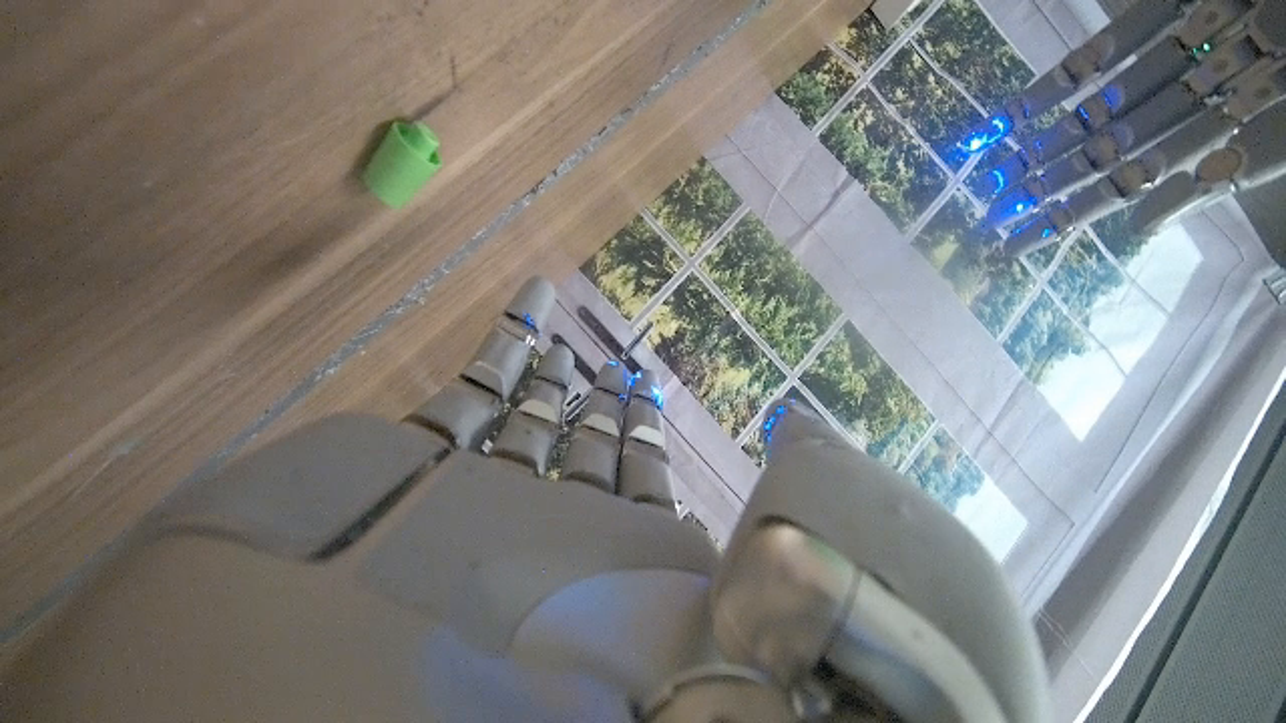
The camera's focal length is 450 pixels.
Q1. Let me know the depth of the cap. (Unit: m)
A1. 0.164 m.

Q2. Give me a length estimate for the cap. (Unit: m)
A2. 0.030 m.

